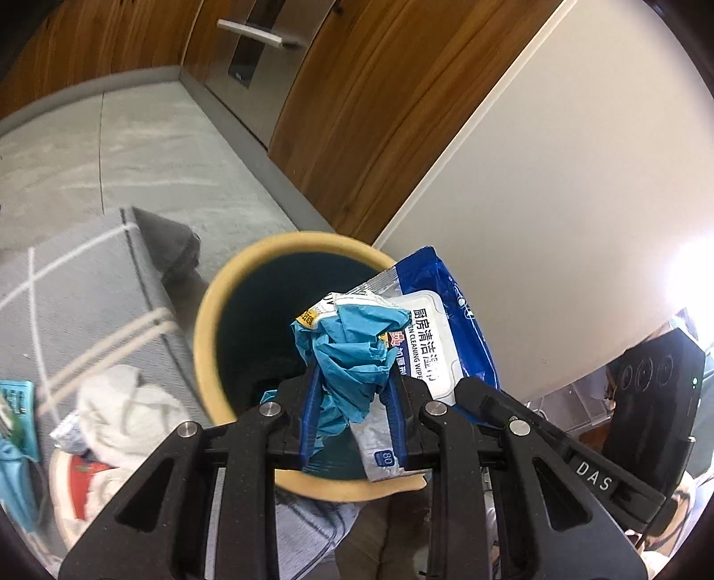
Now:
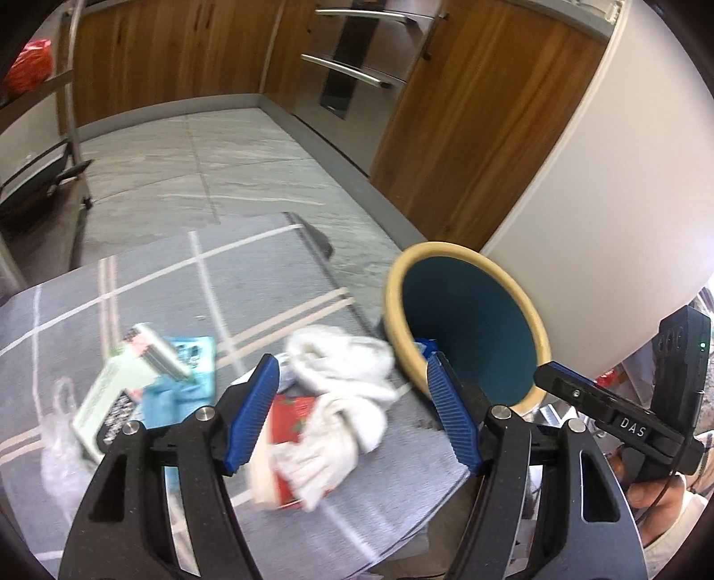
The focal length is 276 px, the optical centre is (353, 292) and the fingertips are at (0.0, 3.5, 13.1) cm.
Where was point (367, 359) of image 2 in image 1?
[151, 425]
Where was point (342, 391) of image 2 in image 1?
[123, 467]
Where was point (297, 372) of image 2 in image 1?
[85, 434]
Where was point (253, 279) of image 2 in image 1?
[71, 305]
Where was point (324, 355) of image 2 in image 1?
[103, 419]
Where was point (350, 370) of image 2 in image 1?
[129, 440]
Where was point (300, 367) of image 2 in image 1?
[85, 430]
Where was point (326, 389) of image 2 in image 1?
[108, 461]
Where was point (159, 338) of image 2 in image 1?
out of view
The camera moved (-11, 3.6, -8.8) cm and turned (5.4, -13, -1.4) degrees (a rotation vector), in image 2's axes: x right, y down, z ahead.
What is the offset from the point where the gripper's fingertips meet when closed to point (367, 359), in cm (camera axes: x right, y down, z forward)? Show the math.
In image 1: (151, 425)
Lens distortion: too large to triangulate
Depth by eye ~ 22.5 cm
Right of the camera ~ 1.2 cm
Down from the camera ~ 5.6 cm
Offset = (right, down, depth) - fingertips = (1.2, 5.6, 22.5) - (0.0, 3.5, 13.1) = (1.2, 2.1, 9.4) cm
If I closed now, would that point be between the fingertips? no
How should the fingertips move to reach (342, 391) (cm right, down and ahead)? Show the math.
In image 1: (123, 467)
Lens distortion: too large to triangulate
Depth by eye ~ 20.3 cm
Right of the camera ~ -0.8 cm
Down from the camera ~ 7.7 cm
Offset = (right, down, depth) - fingertips = (-0.8, 7.7, 20.3) - (0.0, 3.5, 13.1) = (-0.8, 4.2, 7.2) cm
If I closed now, would that point be between the fingertips? no
